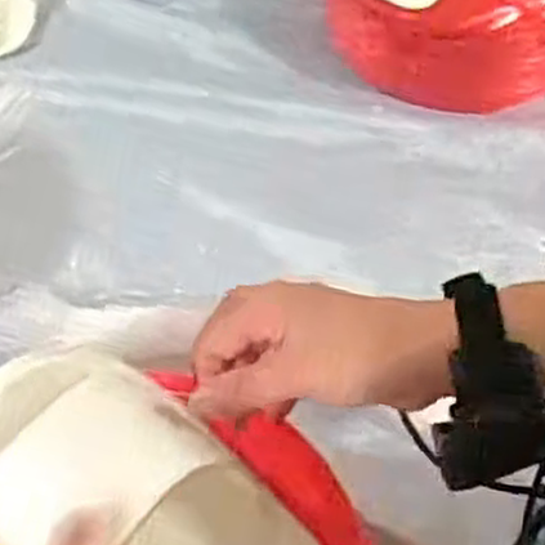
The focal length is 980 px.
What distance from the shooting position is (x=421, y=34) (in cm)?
86.1

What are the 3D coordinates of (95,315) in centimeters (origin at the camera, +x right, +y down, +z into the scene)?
(-14.7, 3.5, 82.1)

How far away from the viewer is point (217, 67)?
3.213 ft

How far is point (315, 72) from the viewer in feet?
3.219

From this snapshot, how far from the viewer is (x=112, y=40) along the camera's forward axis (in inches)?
39.85

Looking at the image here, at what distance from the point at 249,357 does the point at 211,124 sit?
50.8cm

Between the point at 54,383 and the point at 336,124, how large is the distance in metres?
0.504

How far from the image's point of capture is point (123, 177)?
3.085ft

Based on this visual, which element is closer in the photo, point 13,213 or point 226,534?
point 226,534

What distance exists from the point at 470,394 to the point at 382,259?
425mm

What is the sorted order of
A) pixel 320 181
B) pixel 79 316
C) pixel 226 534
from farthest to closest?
1. pixel 320 181
2. pixel 79 316
3. pixel 226 534

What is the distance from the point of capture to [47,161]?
95.7 centimetres

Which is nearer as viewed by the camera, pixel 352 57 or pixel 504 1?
pixel 504 1

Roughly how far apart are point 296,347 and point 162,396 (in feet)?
0.311

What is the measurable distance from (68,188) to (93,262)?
7.8cm

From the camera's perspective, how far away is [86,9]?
105.4cm

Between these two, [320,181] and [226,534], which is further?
[320,181]

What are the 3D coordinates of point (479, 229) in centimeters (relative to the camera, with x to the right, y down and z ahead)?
(18.8, -3.9, 88.5)

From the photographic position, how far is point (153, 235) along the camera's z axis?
0.923 metres

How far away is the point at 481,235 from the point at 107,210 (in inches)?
13.85

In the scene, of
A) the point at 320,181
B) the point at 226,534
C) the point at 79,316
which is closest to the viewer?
the point at 226,534

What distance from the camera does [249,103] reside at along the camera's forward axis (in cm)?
96.4

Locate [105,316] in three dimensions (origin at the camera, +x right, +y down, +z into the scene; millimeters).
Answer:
(-139, 36, 818)
